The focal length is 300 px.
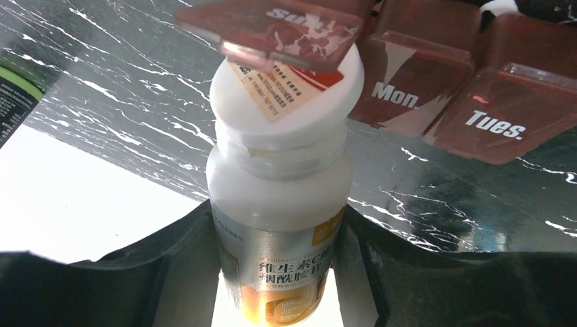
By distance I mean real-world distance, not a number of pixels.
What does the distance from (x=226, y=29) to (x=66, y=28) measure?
0.537 ft

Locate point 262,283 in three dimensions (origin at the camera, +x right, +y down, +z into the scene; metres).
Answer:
(-0.007, 0.043, 0.108)

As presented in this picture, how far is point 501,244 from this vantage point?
0.215 m

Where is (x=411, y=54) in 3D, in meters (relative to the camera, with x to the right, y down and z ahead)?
(0.032, -0.028, 0.073)

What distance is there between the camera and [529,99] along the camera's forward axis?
7.0 cm

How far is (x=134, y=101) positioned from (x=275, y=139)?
209 mm

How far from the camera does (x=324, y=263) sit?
0.111m

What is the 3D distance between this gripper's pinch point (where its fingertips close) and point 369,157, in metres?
0.063

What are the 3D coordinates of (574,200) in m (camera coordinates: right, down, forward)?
(0.137, 0.016, 0.137)

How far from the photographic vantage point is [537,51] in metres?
0.068

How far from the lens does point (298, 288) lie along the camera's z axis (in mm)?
111

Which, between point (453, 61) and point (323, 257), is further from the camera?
point (323, 257)

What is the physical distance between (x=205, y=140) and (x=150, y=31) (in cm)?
12.1

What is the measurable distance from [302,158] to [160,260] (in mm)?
43

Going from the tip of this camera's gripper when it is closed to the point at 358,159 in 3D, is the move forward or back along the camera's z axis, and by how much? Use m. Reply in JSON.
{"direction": "forward", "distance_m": 0.033}

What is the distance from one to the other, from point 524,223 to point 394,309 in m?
0.164

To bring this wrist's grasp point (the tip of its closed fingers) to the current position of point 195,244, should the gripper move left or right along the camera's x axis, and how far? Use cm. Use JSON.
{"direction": "left", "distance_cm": 2.5}

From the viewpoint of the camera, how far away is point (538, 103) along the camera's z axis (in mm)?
71

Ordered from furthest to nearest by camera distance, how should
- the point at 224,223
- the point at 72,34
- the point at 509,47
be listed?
the point at 72,34, the point at 224,223, the point at 509,47

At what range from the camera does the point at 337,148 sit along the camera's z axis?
0.277 ft

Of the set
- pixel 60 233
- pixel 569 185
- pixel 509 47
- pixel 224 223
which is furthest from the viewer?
pixel 60 233

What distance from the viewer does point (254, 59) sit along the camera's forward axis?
0.245ft

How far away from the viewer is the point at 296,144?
7.3 centimetres

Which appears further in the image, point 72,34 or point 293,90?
point 72,34

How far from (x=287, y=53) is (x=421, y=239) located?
26.2 centimetres

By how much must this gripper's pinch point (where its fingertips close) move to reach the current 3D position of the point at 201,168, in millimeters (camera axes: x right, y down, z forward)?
(-95, -15, 202)
